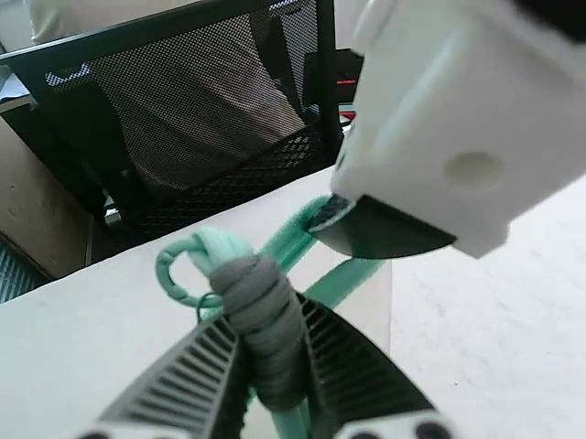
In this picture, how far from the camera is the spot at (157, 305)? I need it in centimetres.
35.0 cm
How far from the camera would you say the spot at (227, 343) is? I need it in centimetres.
10.1 cm
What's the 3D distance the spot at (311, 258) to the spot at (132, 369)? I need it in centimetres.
16.7 cm
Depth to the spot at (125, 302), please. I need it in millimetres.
357 mm
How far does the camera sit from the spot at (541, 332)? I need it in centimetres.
28.3 cm
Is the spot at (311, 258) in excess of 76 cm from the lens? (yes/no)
no
